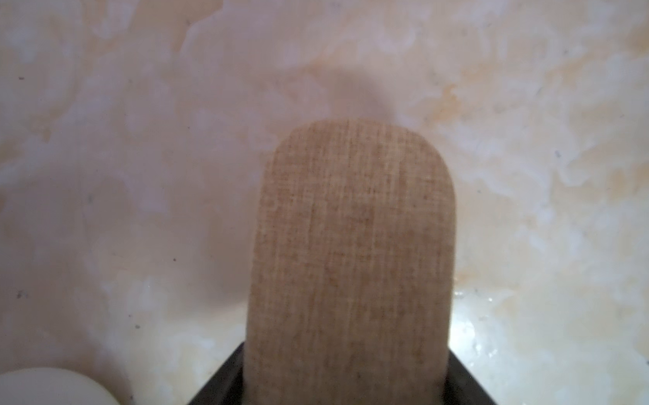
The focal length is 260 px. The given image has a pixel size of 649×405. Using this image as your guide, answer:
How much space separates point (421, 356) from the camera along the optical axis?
0.07 m

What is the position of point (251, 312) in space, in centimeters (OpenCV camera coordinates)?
(-2.0, 2.8, 7.1)

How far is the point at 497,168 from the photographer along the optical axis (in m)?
0.11

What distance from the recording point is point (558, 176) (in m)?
0.11

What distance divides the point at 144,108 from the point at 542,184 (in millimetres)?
175

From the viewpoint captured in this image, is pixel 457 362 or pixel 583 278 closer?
pixel 457 362

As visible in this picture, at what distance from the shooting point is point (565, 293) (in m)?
0.11

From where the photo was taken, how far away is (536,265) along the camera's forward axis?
111 mm

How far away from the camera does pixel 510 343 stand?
0.12 meters

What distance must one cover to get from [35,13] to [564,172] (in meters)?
0.23

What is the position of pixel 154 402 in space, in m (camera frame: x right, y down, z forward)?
(-0.082, 0.090, 0.128)

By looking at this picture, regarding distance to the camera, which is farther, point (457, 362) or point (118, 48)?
point (118, 48)

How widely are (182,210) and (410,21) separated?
124 mm

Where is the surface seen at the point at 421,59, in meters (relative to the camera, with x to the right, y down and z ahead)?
(0.041, -0.056, 0.107)

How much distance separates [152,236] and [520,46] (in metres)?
0.18

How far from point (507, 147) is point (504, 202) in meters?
0.02

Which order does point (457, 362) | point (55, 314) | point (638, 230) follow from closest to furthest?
point (457, 362), point (638, 230), point (55, 314)

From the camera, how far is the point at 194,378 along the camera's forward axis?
12.6 cm

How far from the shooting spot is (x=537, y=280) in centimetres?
11.1

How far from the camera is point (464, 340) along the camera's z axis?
0.12 m

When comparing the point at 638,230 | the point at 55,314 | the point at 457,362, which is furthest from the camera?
the point at 55,314

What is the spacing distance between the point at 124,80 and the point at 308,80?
3.12 inches
